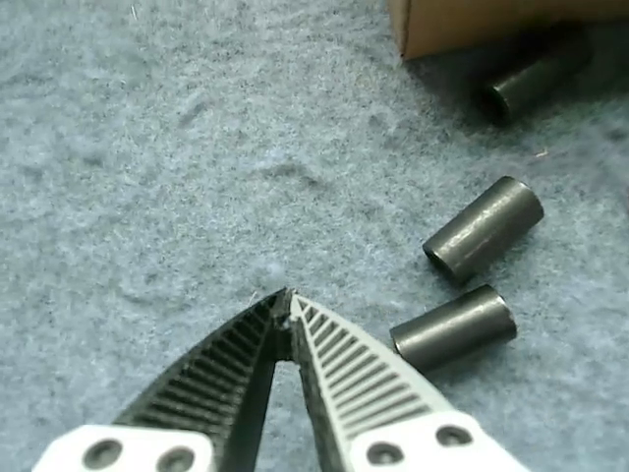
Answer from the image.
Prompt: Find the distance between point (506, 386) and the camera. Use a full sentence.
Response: The depth of point (506, 386) is 13.9 cm.

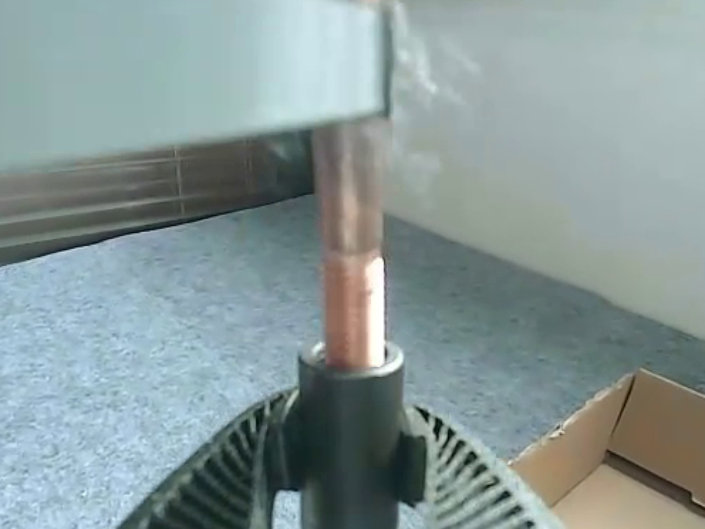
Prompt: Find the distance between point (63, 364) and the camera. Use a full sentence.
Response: The depth of point (63, 364) is 46.1 cm.

